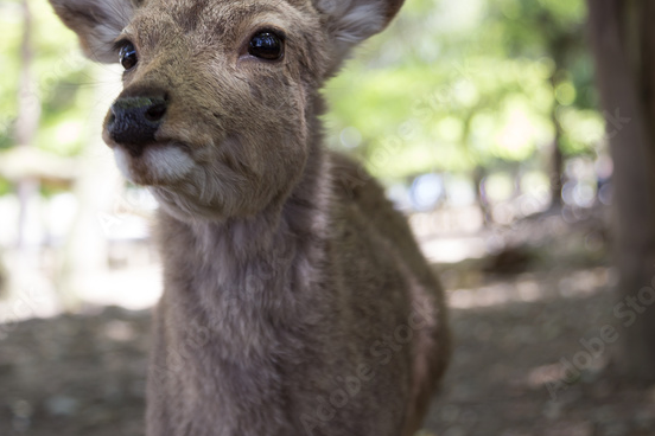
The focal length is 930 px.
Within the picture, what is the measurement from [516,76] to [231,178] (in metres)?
24.1

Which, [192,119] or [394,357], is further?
[394,357]

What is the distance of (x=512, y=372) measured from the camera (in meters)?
10.1

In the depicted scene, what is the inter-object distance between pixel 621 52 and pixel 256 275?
5733 mm

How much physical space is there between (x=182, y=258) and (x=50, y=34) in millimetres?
21472

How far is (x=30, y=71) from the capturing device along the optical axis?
72.5 feet

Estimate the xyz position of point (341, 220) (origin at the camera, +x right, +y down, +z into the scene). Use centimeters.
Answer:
(5, 1, 381)

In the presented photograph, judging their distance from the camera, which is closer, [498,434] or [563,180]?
[498,434]

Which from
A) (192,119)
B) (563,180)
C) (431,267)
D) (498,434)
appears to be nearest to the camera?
(192,119)

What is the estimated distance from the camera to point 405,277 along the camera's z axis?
4.38m

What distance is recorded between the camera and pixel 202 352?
11.1 ft

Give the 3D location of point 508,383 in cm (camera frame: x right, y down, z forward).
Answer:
(182, 166, 962)

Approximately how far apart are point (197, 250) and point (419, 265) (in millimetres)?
1909

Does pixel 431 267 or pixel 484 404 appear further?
pixel 484 404

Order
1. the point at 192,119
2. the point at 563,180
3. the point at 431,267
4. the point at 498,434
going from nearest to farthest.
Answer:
the point at 192,119
the point at 431,267
the point at 498,434
the point at 563,180

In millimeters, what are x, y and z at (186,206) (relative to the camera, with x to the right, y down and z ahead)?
(-447, -36, 2934)

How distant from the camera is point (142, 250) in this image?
3620 cm

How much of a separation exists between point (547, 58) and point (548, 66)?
0.26 metres

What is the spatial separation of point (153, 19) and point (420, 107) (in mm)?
19278

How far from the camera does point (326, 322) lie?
342 centimetres

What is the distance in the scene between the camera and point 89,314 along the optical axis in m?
13.9

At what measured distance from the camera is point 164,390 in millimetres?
3555

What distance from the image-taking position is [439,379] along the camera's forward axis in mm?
5043
